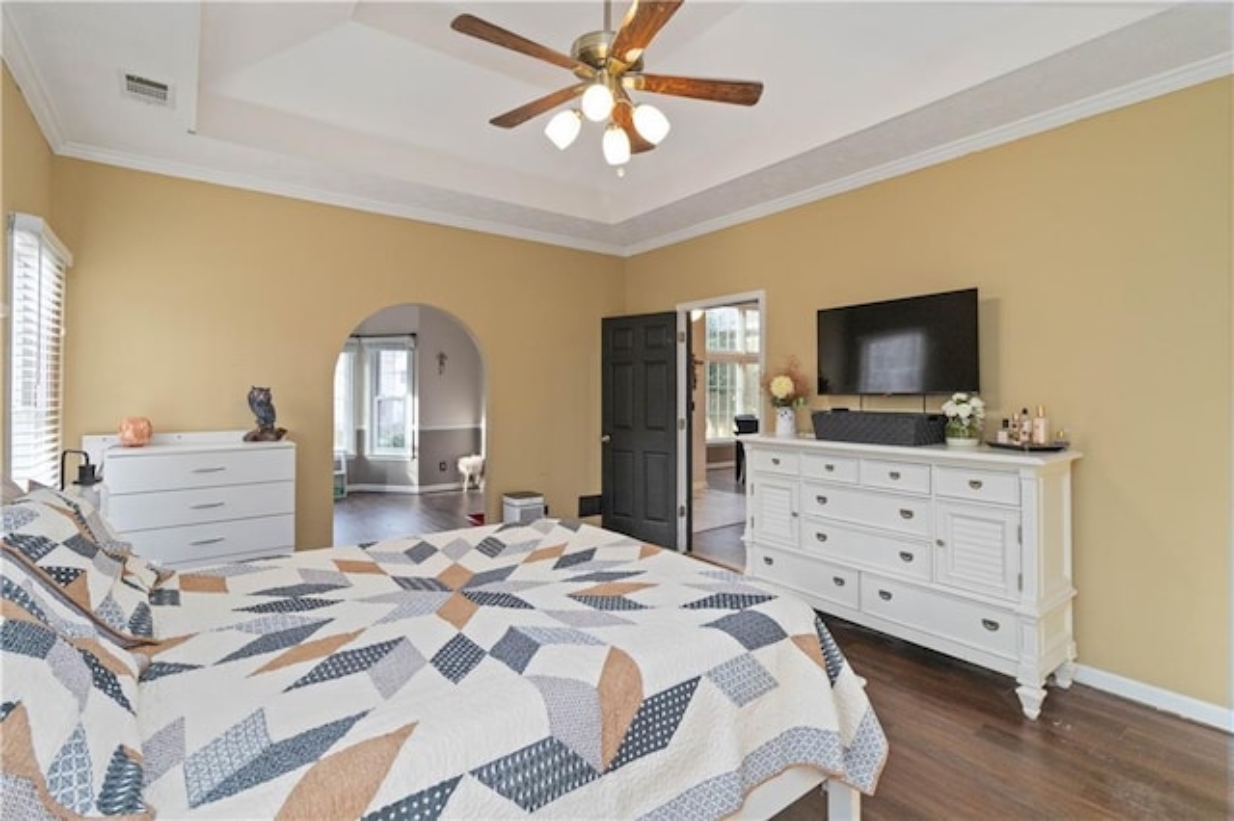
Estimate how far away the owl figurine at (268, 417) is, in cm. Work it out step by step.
Edges: (265, 386), (265, 441)
Real span ≈ 34.8 cm
Apparent span = 441 - 386 = 55 px
Focal length ≈ 600 px
Depth = focal length * real span / apparent span = 600 * 34.8 / 55 = 379.6 cm
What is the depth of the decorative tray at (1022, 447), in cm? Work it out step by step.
Edges: (987, 446), (1068, 446)
Real span ≈ 38.0 cm
Apparent span = 1068 - 987 = 81 px
Depth = focal length * real span / apparent span = 600 * 38.0 / 81 = 281.5 cm
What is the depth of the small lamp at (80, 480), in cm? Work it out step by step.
Edges: (63, 449), (98, 508)
Real span ≈ 31.7 cm
Apparent span = sqrt((98 - 63)^2 + (508 - 449)^2) = 69 px
Depth = focal length * real span / apparent span = 600 * 31.7 / 69 = 275.7 cm
